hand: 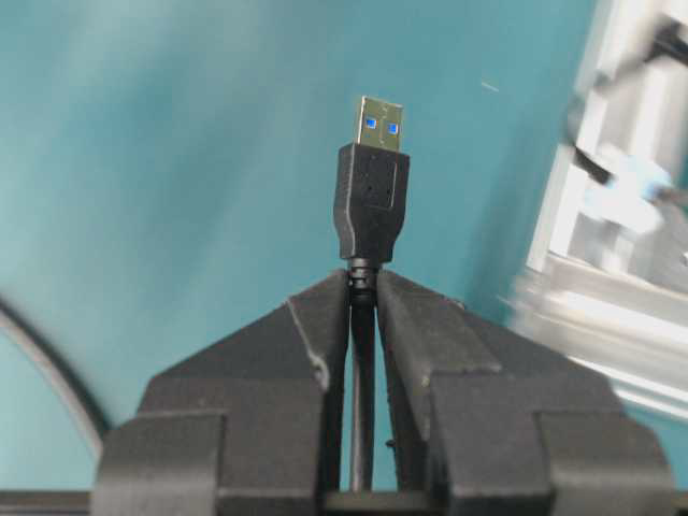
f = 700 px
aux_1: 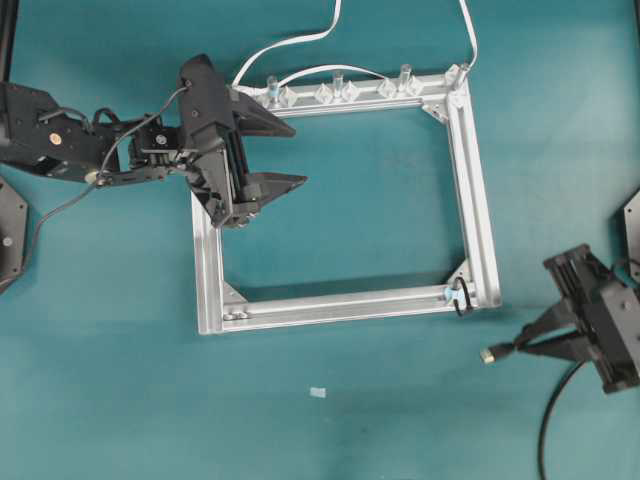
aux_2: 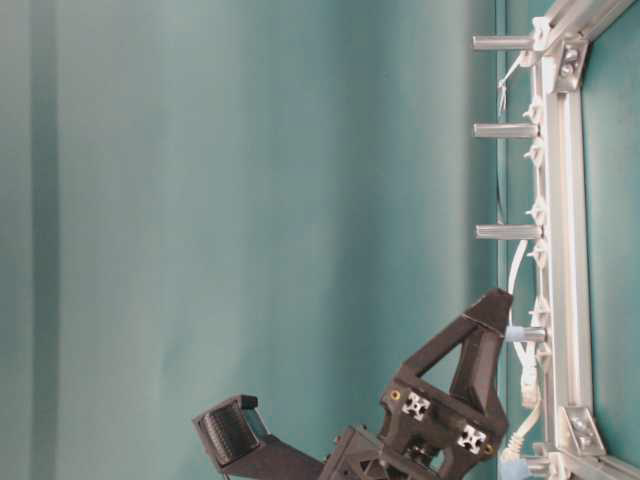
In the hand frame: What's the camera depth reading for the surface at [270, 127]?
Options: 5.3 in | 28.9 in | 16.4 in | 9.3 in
9.3 in
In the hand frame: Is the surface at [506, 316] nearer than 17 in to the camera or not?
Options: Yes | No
Yes
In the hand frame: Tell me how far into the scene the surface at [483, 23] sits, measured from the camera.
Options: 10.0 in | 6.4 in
10.0 in
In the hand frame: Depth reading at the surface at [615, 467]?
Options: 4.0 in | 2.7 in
2.7 in
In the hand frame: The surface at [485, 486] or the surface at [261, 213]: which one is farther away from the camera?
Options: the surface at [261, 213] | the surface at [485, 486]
the surface at [261, 213]
